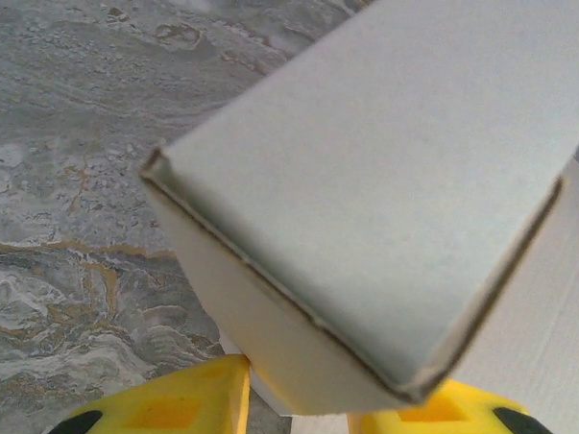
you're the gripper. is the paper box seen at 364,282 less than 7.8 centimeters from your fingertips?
Yep.
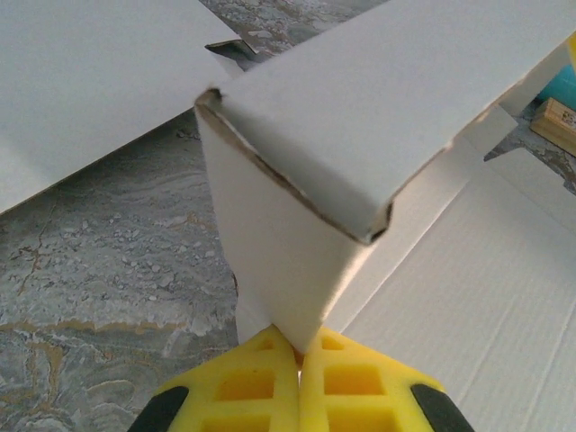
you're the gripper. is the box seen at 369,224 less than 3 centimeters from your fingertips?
Nope.
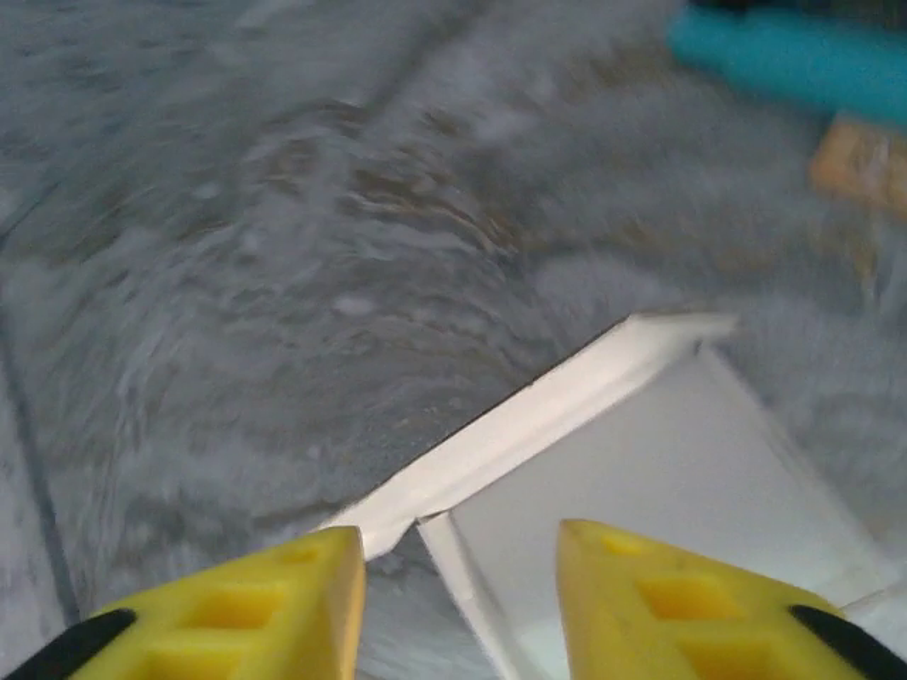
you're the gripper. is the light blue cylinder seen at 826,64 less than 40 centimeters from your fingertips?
Yep.
